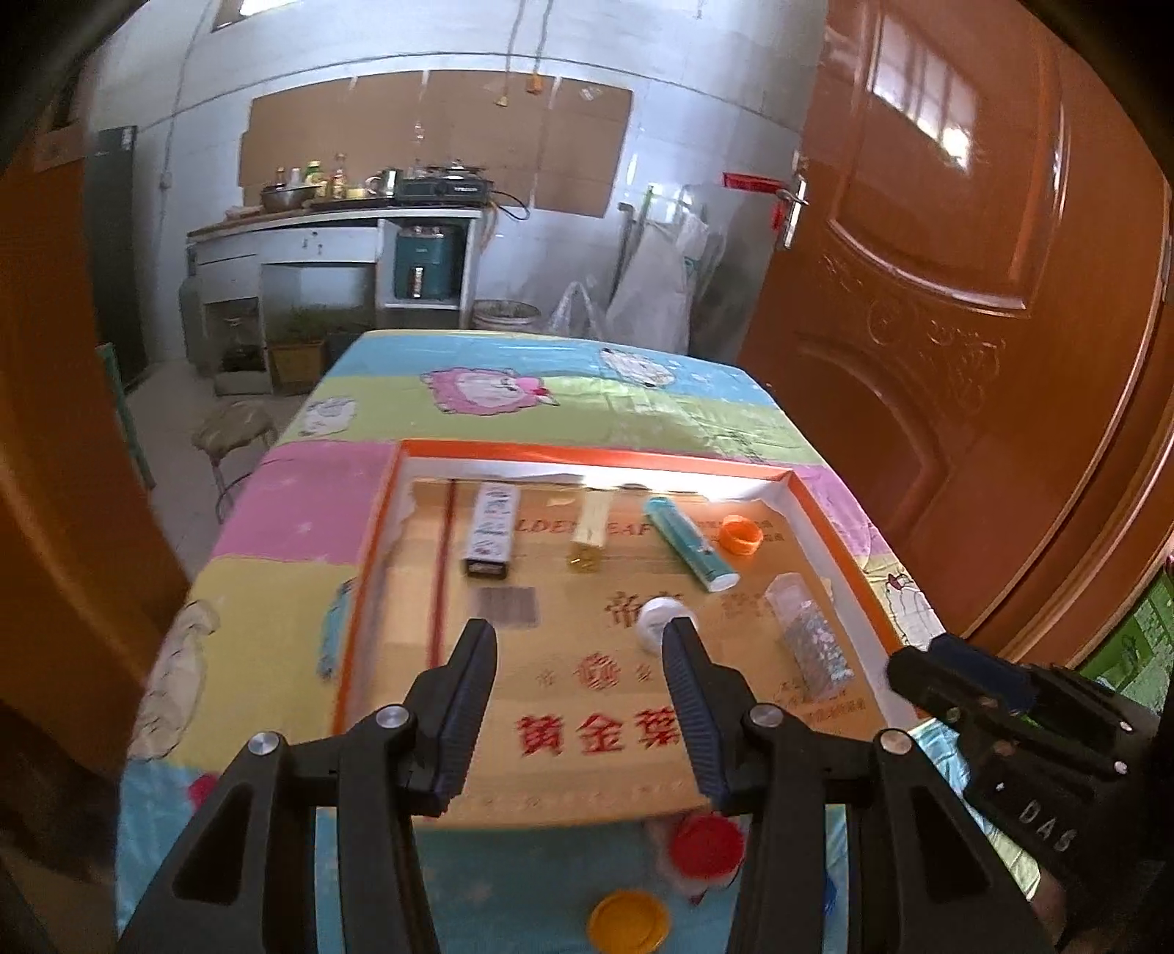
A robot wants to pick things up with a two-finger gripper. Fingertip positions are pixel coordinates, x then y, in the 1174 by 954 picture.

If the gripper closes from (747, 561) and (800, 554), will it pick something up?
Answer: No

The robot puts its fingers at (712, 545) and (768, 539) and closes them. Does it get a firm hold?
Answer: Yes

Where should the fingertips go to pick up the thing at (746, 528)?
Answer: [[708, 519], [770, 554]]

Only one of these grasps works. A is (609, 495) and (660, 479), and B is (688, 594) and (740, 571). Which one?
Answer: B

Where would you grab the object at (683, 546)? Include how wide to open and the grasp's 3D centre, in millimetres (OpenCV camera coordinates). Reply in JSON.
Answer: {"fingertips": [[660, 548], [711, 537]], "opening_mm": 42, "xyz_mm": [67, 19, 287]}

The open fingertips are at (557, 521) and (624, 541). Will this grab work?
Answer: Yes

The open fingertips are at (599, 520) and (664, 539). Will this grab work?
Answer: No

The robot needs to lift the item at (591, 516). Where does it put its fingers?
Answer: [[561, 524], [619, 538]]

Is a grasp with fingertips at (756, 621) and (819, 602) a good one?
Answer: Yes

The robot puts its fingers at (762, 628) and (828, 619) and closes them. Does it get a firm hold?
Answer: Yes

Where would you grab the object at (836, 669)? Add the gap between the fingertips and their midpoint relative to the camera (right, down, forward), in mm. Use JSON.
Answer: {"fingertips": [[767, 648], [835, 625]], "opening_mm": 62, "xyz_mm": [133, 74, 240]}

